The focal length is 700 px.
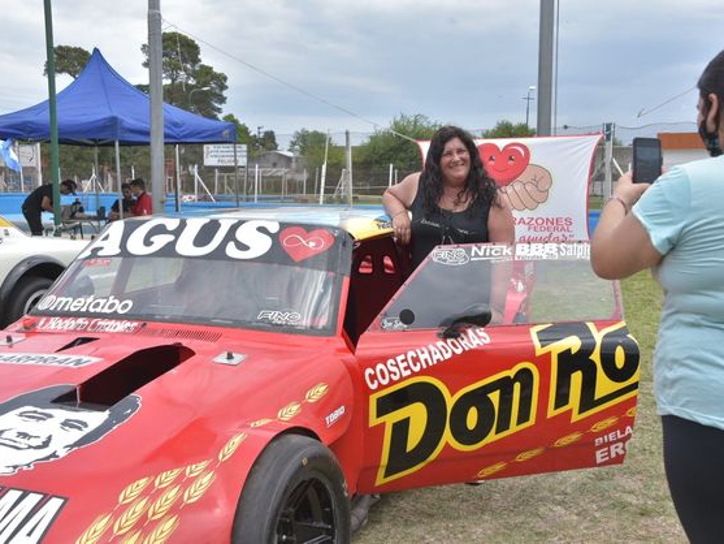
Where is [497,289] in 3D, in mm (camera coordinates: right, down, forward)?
(627, 81, 3259)

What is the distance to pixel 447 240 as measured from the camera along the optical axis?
12.6 ft

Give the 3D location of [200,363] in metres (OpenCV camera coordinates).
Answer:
(-0.61, 0.35, 2.65)

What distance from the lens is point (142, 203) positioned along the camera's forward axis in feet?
42.5

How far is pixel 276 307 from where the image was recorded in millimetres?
3123

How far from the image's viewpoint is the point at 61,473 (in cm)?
196

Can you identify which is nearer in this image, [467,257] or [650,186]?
[650,186]

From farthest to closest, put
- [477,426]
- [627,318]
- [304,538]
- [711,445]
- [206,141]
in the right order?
[206,141]
[627,318]
[477,426]
[304,538]
[711,445]

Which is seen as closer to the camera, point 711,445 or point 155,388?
point 711,445

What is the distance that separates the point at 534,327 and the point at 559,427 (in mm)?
451

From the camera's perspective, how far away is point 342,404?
2.79m

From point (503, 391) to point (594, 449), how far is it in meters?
0.54

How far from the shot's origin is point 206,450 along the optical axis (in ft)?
7.09

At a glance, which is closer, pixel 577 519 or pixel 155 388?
pixel 155 388

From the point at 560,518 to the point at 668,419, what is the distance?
6.50ft

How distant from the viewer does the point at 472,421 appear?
301 cm

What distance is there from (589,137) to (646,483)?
5.98 m

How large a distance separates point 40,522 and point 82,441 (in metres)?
0.32

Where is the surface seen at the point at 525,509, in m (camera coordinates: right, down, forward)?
(0.82, 1.19, 3.53)

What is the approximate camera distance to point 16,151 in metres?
26.1

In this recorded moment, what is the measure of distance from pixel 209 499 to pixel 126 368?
0.98 meters

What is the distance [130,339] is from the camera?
2.97 meters

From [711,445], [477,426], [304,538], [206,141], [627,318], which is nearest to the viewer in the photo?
[711,445]
